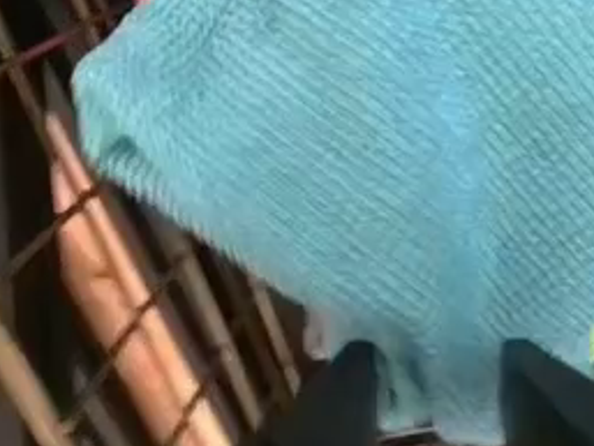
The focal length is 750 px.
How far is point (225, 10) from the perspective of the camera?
4.21 inches

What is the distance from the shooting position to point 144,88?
0.109m

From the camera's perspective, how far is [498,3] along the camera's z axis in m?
0.101

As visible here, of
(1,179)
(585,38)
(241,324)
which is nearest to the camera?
(585,38)

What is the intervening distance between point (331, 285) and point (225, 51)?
3.7 cm

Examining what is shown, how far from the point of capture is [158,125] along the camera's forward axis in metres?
0.109

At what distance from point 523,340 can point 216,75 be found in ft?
0.189

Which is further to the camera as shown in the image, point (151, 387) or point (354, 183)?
point (151, 387)

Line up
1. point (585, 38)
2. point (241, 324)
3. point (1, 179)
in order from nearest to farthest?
point (585, 38) → point (1, 179) → point (241, 324)

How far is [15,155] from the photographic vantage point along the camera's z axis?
0.508ft

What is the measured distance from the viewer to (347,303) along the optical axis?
4.39 inches

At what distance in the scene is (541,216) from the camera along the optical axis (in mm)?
107

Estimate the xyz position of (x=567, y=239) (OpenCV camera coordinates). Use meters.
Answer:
(0.040, 0.002, 0.107)

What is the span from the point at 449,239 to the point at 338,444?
4.3cm

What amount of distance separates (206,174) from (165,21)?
0.022 metres

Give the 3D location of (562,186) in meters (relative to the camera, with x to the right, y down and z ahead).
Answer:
(0.039, -0.005, 0.106)

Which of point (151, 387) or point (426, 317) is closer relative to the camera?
point (426, 317)

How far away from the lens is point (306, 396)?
84 mm

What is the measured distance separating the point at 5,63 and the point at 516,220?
109mm

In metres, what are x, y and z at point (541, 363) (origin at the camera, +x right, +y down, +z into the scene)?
(0.031, 0.018, 0.092)

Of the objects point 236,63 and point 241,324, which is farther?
point 241,324

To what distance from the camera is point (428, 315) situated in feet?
0.360

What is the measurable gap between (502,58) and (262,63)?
33 millimetres
